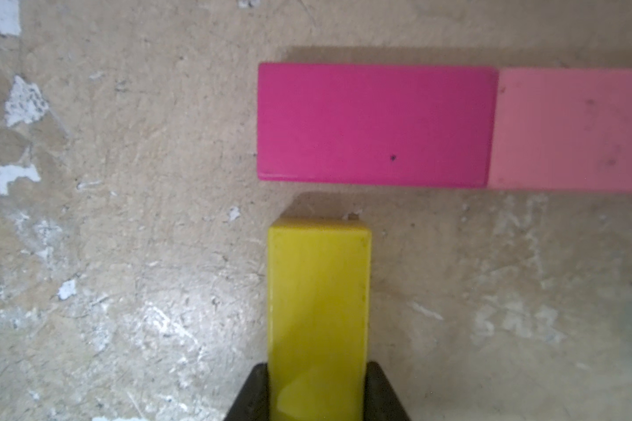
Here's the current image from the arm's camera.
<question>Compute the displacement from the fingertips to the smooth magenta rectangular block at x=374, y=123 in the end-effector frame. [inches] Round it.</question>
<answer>right: 1, up: 3, forward: 1</answer>
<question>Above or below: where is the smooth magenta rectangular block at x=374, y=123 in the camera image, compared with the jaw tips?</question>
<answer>above</answer>
